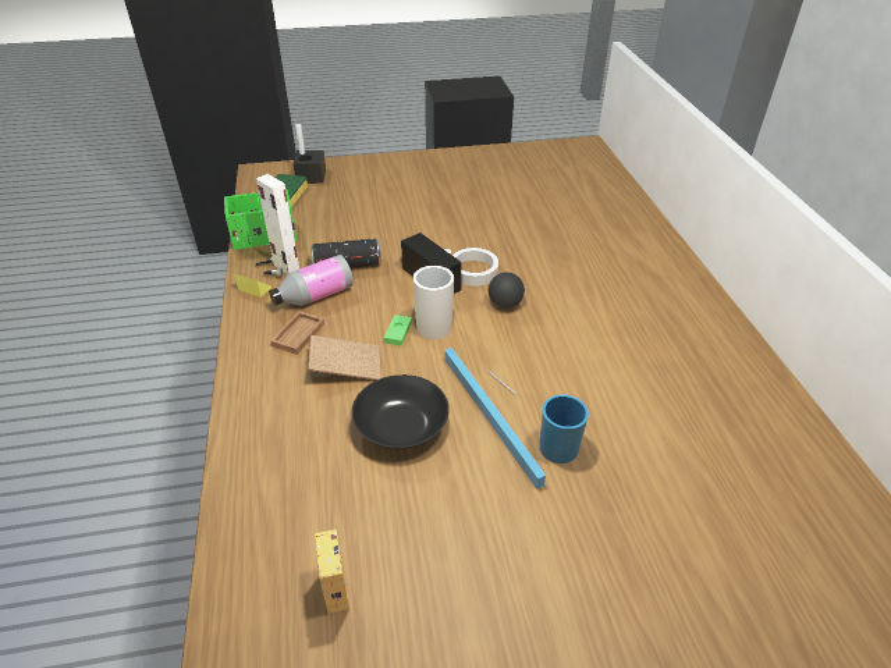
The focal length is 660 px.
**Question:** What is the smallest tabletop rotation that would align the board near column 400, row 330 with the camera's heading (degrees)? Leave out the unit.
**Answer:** 14

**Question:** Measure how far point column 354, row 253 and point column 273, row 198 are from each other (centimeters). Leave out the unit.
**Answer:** 18.6

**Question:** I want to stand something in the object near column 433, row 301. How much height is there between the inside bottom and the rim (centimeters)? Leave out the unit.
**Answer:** 10.7

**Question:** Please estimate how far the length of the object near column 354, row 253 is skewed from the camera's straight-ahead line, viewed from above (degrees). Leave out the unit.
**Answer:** 80

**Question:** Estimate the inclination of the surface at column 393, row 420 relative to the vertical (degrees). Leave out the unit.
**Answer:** 90

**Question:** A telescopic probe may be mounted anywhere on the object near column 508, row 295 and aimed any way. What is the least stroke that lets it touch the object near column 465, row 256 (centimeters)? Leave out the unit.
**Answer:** 3.8

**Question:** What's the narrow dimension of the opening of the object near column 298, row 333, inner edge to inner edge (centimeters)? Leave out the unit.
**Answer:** 4.3

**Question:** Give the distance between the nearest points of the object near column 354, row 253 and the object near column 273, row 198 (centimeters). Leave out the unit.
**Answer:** 2.7

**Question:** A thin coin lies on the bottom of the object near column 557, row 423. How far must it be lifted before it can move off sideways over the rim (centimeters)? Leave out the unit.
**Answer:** 7.7

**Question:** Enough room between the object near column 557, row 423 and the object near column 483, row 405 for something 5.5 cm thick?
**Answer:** nope

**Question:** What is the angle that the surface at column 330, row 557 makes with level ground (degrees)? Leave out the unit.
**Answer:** 0

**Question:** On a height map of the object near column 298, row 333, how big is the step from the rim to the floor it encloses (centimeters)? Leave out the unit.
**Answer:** 0.8

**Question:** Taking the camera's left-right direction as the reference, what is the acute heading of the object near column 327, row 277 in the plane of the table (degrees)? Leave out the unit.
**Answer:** 34

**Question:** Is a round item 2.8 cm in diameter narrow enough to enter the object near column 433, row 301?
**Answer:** yep

